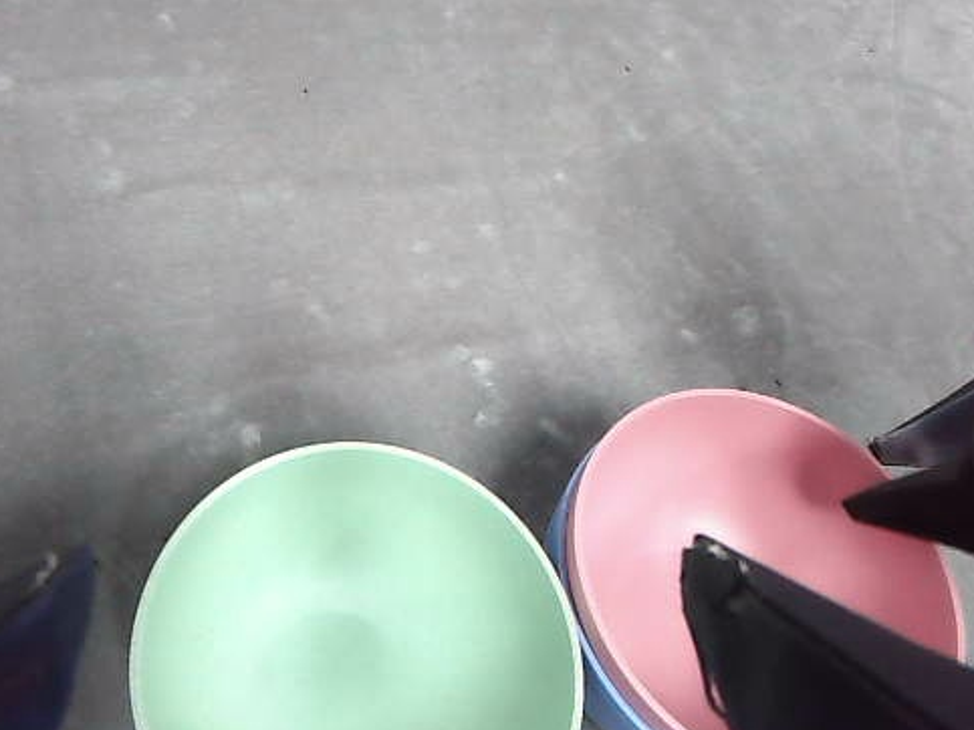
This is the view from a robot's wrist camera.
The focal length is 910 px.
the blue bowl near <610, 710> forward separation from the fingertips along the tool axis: 156 mm.
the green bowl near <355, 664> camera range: 368 mm.
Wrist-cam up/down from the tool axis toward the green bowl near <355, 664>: Down.
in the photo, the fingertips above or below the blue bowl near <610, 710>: Above.
